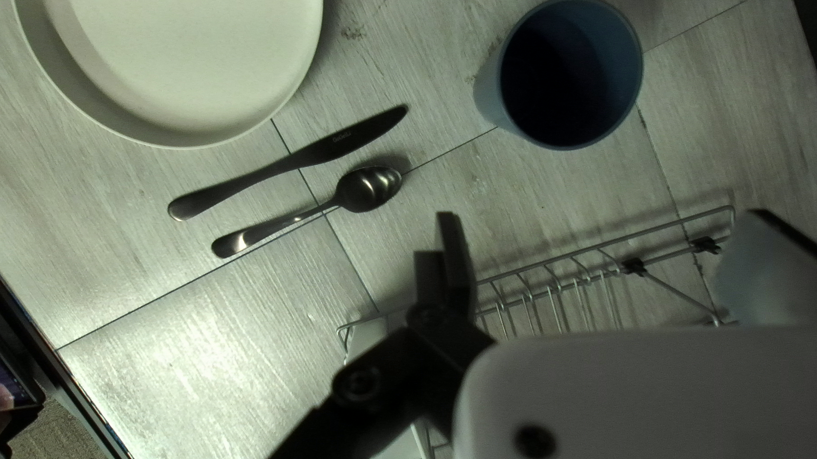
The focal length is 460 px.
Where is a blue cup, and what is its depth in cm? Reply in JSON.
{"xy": [557, 85], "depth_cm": 38.7}
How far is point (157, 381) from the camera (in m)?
0.470
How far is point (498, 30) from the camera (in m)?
0.407
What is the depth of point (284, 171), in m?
0.428
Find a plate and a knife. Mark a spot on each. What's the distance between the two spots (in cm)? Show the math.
Plate: at (180, 70), depth ≈ 40.7 cm
Knife: at (338, 144), depth ≈ 42.3 cm
Difference in the image plane ≈ 15.2 cm
Depth difference = 42.3 - 40.7 = 1.6 cm
Total distance = √(difference in the image plane² + depth difference²) = √(15.2² + 1.6²) = 15.3 cm
